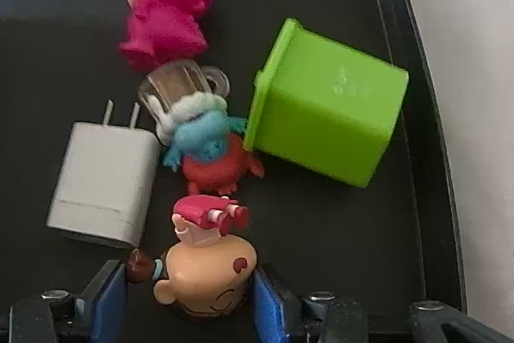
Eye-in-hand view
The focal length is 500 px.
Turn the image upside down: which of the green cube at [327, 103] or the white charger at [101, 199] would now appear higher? The white charger
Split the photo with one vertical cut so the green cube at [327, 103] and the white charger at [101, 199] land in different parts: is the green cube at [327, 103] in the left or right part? Right
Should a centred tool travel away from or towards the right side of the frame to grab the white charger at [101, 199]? Away from
